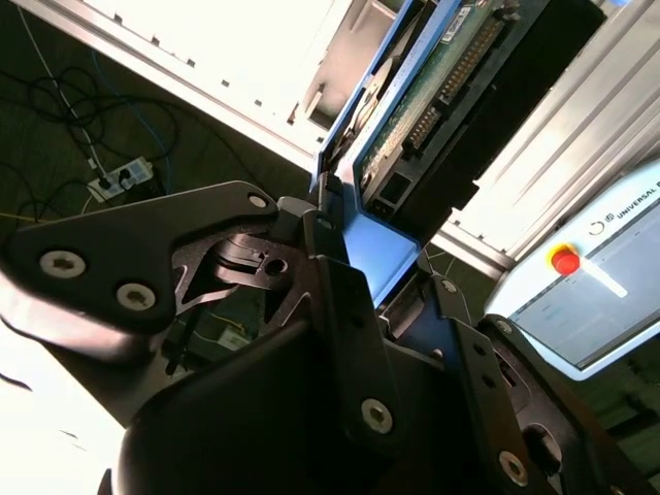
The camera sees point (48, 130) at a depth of 129.1 centimetres.
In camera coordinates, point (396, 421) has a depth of 6.7 centimetres.
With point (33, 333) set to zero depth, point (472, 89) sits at 4.7 centimetres.
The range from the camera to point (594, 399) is 188.7 centimetres.
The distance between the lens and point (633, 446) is 196.8 centimetres.
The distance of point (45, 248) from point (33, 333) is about 1.4 centimetres.
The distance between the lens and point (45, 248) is 6.7 centimetres.
